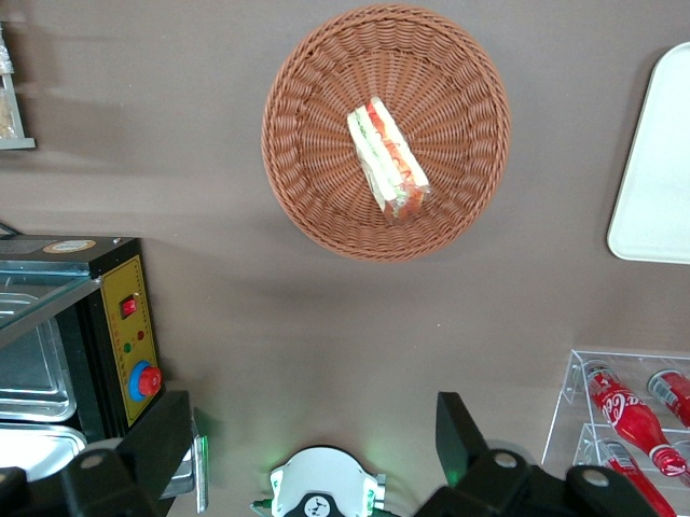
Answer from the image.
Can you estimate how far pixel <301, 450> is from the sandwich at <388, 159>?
Approximately 51.5 cm
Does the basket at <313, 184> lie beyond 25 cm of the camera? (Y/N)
Y
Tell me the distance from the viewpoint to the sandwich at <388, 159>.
Approximately 45.2 cm
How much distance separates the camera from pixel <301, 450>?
Approximately 70.8 cm
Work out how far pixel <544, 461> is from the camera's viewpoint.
Approximately 70.0 cm
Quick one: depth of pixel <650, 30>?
Approximately 48.7 cm
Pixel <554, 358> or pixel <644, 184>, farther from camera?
Pixel <554, 358>
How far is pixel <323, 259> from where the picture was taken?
Approximately 60.8 cm
